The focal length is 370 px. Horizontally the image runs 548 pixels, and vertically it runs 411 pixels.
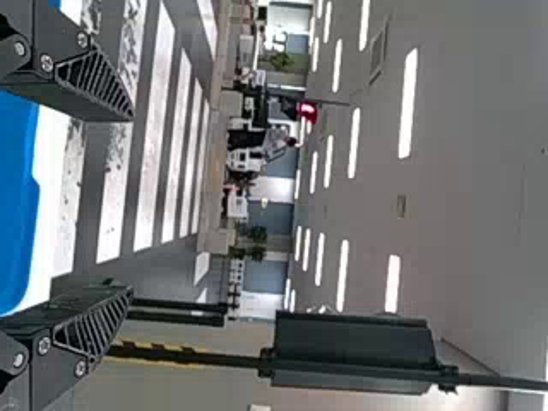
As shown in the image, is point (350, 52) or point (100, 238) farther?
point (350, 52)

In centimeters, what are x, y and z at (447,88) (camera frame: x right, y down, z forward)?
(158.4, -107.4, 342.0)

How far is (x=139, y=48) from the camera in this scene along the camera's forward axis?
2.77 metres

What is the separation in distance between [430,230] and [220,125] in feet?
15.03

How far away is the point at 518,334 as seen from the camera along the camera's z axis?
228.3 centimetres

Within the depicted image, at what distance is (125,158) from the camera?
8.880 feet

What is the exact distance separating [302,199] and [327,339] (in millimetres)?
9519

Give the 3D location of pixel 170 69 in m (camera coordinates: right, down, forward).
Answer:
(-1.050, -1.379, 3.696)

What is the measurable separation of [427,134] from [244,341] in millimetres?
2704

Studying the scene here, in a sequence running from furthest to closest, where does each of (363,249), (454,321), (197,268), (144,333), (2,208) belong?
(197,268), (363,249), (454,321), (144,333), (2,208)

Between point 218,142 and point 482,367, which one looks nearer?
point 482,367

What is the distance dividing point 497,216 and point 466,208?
1.242ft

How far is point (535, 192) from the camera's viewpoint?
2253 millimetres

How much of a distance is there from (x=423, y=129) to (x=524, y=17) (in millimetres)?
1422

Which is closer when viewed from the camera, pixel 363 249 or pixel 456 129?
pixel 456 129

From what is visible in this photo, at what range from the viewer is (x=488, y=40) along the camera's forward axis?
2.84 meters

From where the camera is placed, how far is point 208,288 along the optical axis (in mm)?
8147

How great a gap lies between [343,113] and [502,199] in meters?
5.22

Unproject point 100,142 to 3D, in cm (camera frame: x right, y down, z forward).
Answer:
(-107.5, -38.7, 224.3)

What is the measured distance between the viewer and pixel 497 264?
2.53m

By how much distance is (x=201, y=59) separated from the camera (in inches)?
205.17

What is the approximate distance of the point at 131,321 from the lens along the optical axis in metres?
2.45

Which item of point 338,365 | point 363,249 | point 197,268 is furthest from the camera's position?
point 197,268
